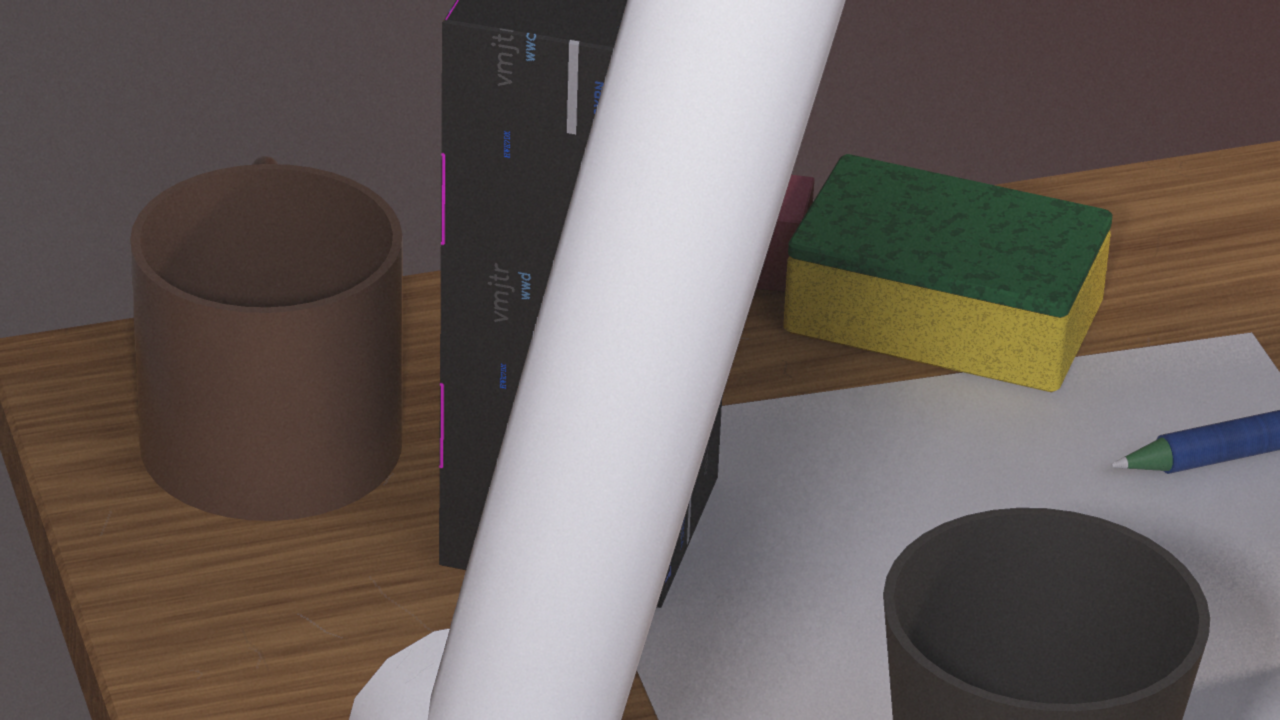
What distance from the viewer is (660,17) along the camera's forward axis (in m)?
0.84

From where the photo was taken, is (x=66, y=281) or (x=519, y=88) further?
(x=66, y=281)

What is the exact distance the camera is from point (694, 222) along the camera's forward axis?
0.86 m

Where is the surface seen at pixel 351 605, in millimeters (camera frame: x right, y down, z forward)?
(-89, 76, 1272)

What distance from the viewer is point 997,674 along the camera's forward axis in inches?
46.16

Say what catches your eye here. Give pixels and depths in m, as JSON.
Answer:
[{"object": "sponge", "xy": [947, 272], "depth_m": 1.368}]

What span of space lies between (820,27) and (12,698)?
75.65 inches

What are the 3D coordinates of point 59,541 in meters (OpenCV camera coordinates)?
(-0.182, 0.057, 1.294)

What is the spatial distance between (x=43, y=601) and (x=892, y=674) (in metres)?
1.73

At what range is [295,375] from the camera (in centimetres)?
127.6

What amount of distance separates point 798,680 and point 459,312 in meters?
0.15

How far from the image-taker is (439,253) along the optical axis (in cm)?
313.8

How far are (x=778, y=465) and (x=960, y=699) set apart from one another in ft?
0.85

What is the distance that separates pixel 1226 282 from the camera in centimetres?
143.6

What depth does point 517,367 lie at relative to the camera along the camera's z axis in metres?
1.24

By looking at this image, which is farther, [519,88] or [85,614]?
[85,614]

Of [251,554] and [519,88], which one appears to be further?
[251,554]

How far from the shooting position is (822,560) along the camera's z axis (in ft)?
4.26
